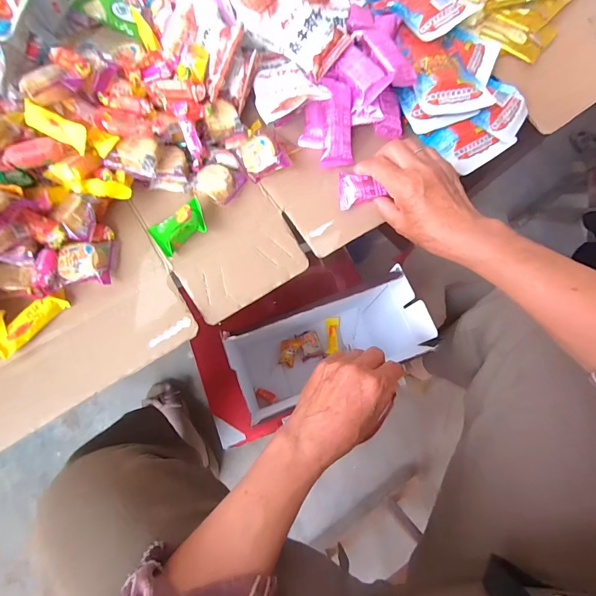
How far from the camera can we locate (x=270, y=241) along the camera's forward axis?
1.294ft

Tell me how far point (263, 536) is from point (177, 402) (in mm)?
525

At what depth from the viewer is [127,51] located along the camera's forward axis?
40.2 centimetres

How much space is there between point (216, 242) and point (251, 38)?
0.264 meters

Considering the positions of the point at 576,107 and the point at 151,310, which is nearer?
the point at 151,310

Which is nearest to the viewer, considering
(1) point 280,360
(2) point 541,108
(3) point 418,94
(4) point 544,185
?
(3) point 418,94

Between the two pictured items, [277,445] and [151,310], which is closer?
[277,445]

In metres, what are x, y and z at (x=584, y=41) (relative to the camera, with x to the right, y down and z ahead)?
(0.443, -0.397, 0.529)

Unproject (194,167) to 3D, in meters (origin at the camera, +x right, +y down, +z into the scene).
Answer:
(-0.117, -0.147, 0.385)

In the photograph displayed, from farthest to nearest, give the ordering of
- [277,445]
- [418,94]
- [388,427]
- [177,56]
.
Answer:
[388,427], [418,94], [177,56], [277,445]

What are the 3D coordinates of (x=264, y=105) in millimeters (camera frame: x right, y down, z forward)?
(-38, -214, 381)

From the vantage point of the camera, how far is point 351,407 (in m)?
0.311

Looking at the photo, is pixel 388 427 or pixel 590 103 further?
pixel 388 427

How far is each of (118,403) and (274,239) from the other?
0.606 metres

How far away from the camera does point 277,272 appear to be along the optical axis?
395 mm

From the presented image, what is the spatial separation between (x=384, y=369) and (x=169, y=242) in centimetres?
25.3

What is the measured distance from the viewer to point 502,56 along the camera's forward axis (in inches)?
19.61

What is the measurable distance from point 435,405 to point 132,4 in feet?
2.904

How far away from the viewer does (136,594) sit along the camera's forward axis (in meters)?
0.220

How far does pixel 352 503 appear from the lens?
715 millimetres

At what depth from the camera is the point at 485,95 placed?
17.11 inches

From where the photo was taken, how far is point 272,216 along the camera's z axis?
0.396 meters

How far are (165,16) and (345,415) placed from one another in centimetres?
49.6
